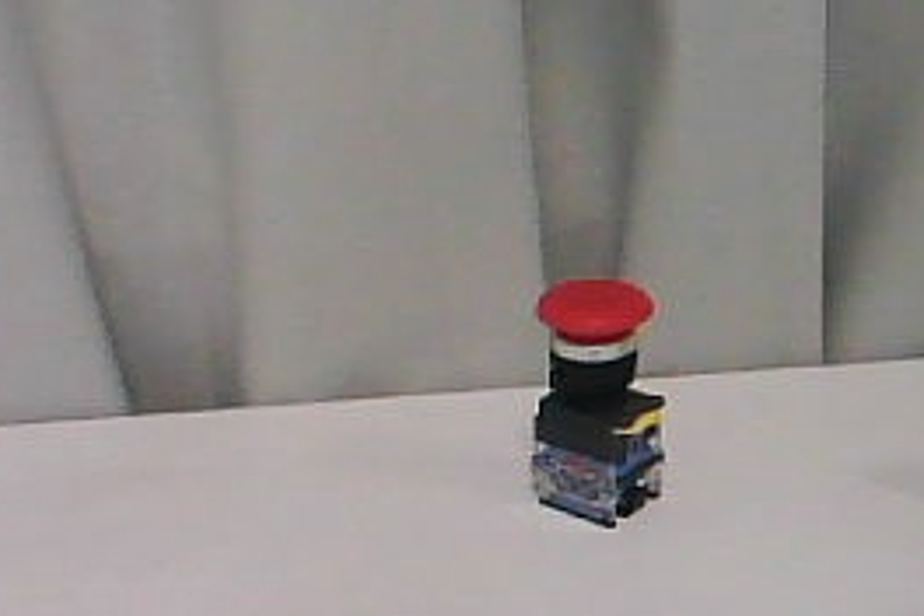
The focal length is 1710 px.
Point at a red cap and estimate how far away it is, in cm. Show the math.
Pixel: (596, 313)
Opposite edges: (537, 313), (652, 313)
Apparent size = 652 - 537 = 115 px
Actual size ≈ 3.7 cm
Depth = focal length · actual size / apparent size = 1710 · 3.7 / 115 = 55.0 cm
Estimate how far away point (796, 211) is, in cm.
64.9
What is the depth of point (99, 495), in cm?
62.0
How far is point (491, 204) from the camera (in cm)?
64.4
